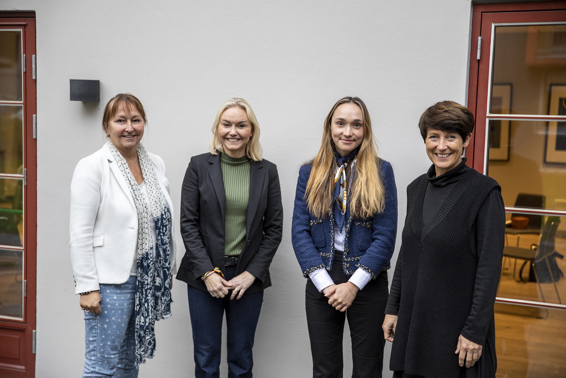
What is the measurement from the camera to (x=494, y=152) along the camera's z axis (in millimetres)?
2623

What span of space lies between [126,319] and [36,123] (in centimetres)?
172

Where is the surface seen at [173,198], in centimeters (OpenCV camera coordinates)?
(-72, 6, 306)

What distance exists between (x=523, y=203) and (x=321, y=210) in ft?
4.04

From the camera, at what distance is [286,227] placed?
2908mm

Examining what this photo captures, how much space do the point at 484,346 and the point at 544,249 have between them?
117 cm

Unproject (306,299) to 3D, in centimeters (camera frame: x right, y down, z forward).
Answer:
(11, 54, 226)

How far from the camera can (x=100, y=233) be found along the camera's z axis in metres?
2.18

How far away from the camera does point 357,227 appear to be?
2.18 meters

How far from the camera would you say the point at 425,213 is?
5.85ft

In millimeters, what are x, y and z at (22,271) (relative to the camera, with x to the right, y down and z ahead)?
(-1859, 585, 3312)

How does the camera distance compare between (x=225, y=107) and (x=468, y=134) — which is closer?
(x=468, y=134)

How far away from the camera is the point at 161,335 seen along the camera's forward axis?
3121mm

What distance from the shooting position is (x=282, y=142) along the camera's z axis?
2855 mm

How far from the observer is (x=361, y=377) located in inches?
87.1

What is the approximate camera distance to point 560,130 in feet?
8.24

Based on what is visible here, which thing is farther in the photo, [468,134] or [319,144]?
[319,144]

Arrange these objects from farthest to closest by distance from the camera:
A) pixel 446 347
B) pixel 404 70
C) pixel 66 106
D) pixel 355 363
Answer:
pixel 66 106 → pixel 404 70 → pixel 355 363 → pixel 446 347

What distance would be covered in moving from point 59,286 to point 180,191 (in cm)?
113

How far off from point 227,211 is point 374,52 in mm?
1248

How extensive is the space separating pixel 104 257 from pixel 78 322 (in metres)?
1.32

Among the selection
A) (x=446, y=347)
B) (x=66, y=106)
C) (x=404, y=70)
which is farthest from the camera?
(x=66, y=106)

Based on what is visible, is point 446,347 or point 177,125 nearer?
point 446,347
